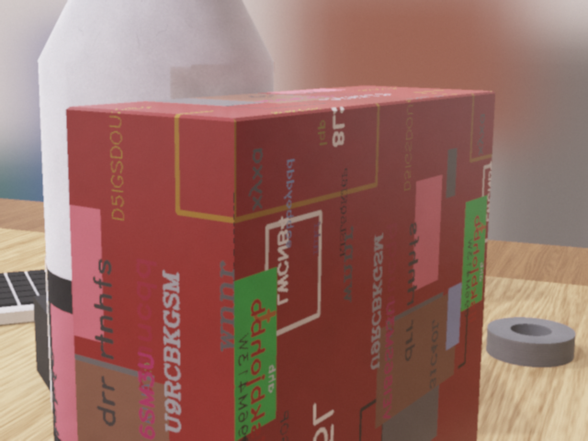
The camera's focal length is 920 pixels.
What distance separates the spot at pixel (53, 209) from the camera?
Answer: Estimated at 335 millimeters.
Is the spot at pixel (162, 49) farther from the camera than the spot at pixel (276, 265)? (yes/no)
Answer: Yes
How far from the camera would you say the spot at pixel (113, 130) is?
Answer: The spot at pixel (113, 130) sits about 247 millimeters away.
